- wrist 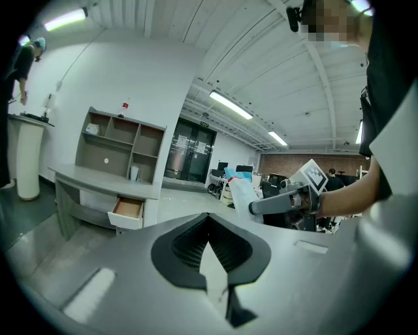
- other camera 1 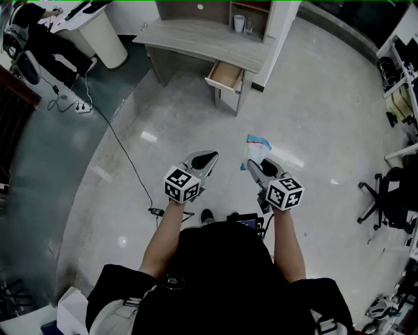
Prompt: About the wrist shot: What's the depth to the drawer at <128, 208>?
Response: about 0.57m

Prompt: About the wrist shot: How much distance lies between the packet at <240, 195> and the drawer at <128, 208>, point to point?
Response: about 0.79m

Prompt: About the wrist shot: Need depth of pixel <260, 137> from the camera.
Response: about 4.18m

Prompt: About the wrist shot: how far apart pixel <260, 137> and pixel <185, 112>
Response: about 3.42m

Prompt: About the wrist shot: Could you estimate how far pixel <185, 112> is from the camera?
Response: about 3.38m

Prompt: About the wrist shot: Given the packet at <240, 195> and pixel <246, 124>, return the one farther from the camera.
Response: pixel <246, 124>

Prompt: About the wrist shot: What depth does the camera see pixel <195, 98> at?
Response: about 2.68m

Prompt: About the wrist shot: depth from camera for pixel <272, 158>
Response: about 5.04m

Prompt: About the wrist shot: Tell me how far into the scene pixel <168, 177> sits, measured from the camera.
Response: about 3.65m

